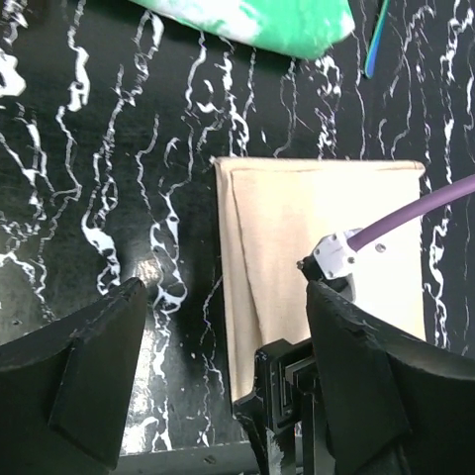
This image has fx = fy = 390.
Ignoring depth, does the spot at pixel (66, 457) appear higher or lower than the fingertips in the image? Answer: lower
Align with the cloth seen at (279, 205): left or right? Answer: right
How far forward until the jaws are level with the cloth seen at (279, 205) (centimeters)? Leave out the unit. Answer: 18.2
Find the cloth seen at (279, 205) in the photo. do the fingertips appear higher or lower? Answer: lower
